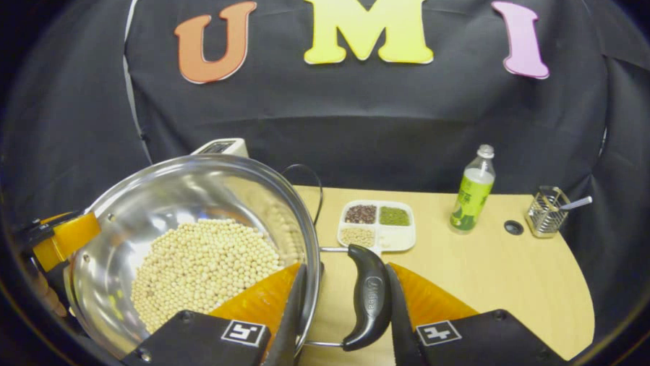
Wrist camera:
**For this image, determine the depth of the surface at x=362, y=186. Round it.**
74 centimeters

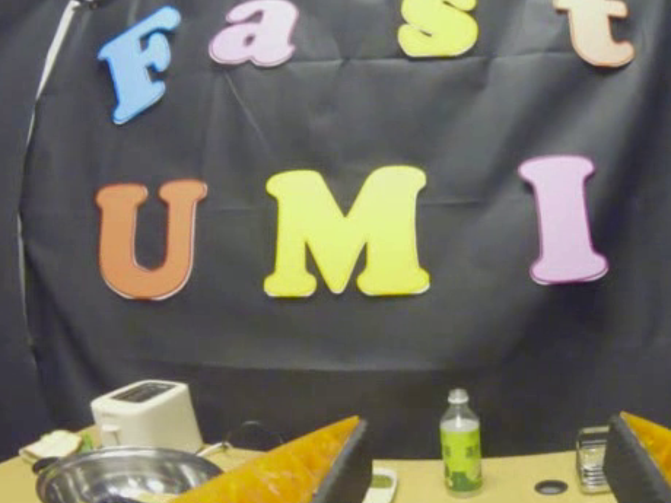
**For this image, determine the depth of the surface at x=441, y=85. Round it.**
99 centimeters

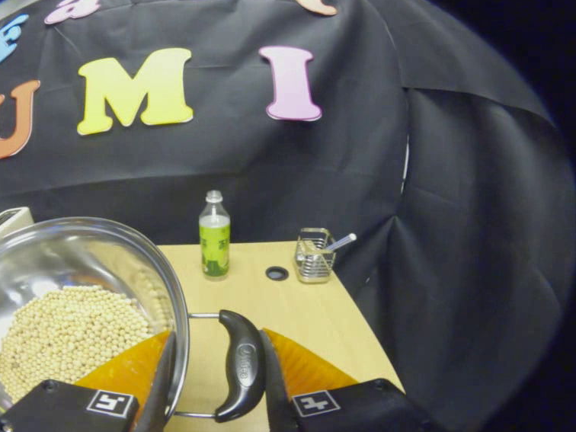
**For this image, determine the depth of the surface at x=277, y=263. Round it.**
61 centimeters

